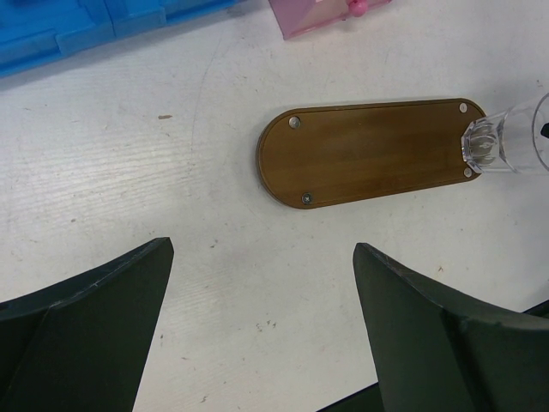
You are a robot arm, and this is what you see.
Input: Is it pixel column 369, row 280 or pixel column 299, row 305 that's farther from the camera? Answer in a sentence.
Output: Between pixel column 369, row 280 and pixel column 299, row 305, the more distant from the lens is pixel column 299, row 305.
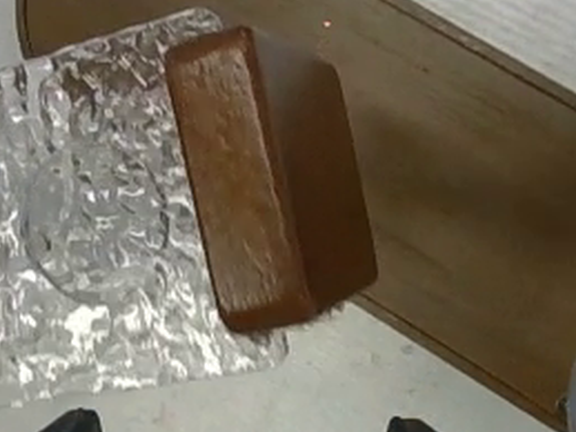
Input: Is it pixel column 332, row 197 or pixel column 425, row 317 that's farther from the camera? Answer in a sentence.
Output: Between pixel column 332, row 197 and pixel column 425, row 317, the more distant from the lens is pixel column 425, row 317.
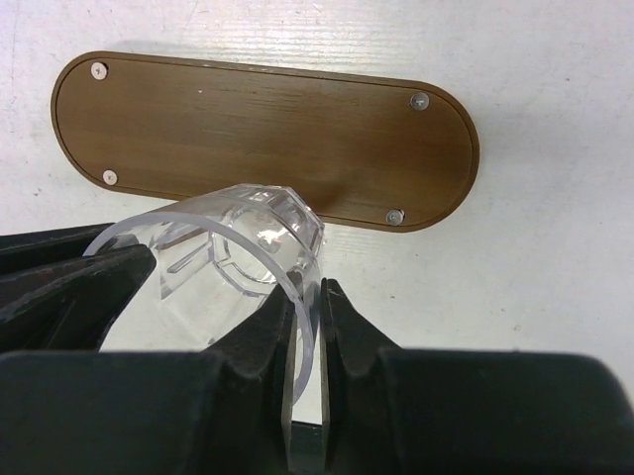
Input: Is it pixel column 325, row 226 or pixel column 277, row 453 that's farther from the camera? Answer in a sentence.
Output: Between pixel column 325, row 226 and pixel column 277, row 453, the more distant from the lens is pixel column 325, row 226.
